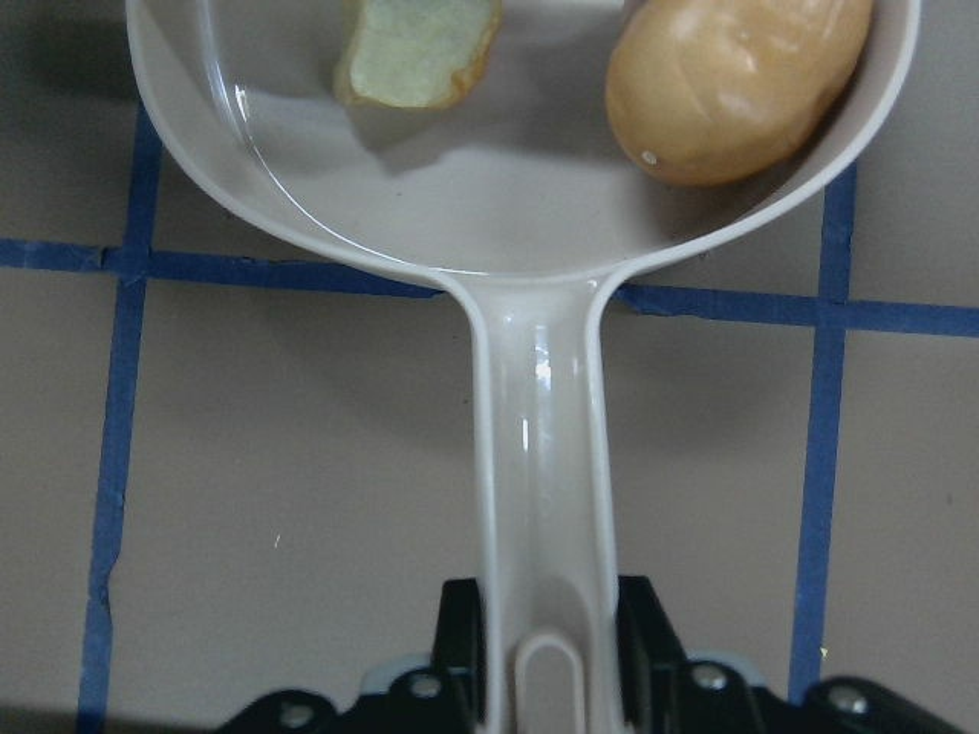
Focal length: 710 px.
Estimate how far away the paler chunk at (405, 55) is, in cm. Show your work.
True span ≈ 4.5 cm
Edge pixels: (341, 55), (487, 55)
Span in the image = 487 − 341 = 146 px
Distance from the camera = focal length × true span / span in the image = 710 × 4.5 / 146 = 21.9 cm
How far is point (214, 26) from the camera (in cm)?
22.0
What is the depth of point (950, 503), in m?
0.233
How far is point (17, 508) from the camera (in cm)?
24.6
